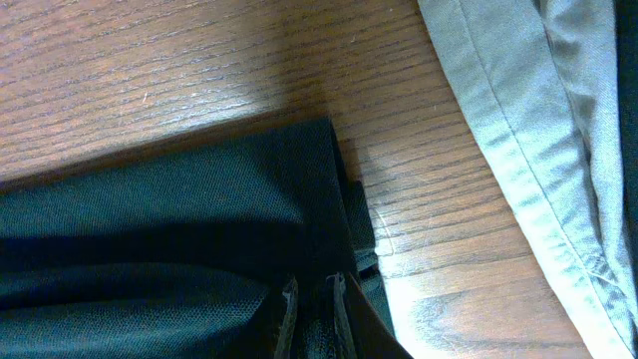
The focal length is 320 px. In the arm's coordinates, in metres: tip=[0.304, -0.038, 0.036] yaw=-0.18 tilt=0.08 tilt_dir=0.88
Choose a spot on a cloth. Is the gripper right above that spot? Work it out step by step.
Cloth: pixel (525, 50)
Where the gripper would land: (312, 231)
Gap right in the image ≈ 0.073 m
Gap up in the image ≈ 0.068 m
Image right, in the arm's axes = (cos(yaw), sin(yaw)) = (cos(-0.18), sin(-0.18)) = (0.984, -0.179)
Image up, in the arm's axes = (-sin(yaw), cos(yaw)) = (0.179, 0.984)
Move = gap right × image right + gap up × image up = 0.073 × (0.984, -0.179) + 0.068 × (0.179, 0.984) = (0.084, 0.054) m
Target = tip + move = (0.304, -0.038) + (0.084, 0.054) = (0.388, 0.016) m
Length of the move = √(0.084² + 0.054²) = 0.100 m
Lined up (within 0.02 m)? 0.100 ≥ 0.02, so no
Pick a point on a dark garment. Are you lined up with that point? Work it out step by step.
Dark garment: pixel (191, 254)
Where the gripper would land: (312, 231)
Gap right in the image ≈ -0.052 m
Gap up in the image ≈ -0.015 m
Image right, in the arm's axes = (cos(yaw), sin(yaw)) = (cos(-0.18), sin(-0.18)) = (0.984, -0.179)
Image up, in the arm's axes = (-sin(yaw), cos(yaw)) = (0.179, 0.984)
Move = gap right × image right + gap up × image up = -0.052 × (0.984, -0.179) + (-0.015) × (0.179, 0.984) = (-0.054, -0.005) m
Target = tip + move = (0.304, -0.038) + (-0.054, -0.005) = (0.250, -0.043) m
Length of the move = √((-0.054)² + (-0.005)²) = 0.054 m
Lined up (within 0.02 m)? 0.054 ≥ 0.02, so no
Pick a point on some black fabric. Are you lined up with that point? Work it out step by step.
Black fabric: pixel (628, 116)
Where the gripper would land: (312, 231)
Gap right in the image ≈ 0.097 m
Gap up in the image ≈ 0.049 m
Image right, in the arm's axes = (cos(yaw), sin(yaw)) = (cos(-0.18), sin(-0.18)) = (0.984, -0.179)
Image up, in the arm's axes = (-sin(yaw), cos(yaw)) = (0.179, 0.984)
Move = gap right × image right + gap up × image up = 0.097 × (0.984, -0.179) + 0.049 × (0.179, 0.984) = (0.104, 0.031) m
Target = tip + move = (0.304, -0.038) + (0.104, 0.031) = (0.408, -0.007) m
Length of the move = √(0.104² + 0.031²) = 0.109 m
Lined up (within 0.02 m)? 0.109 ≥ 0.02, so no
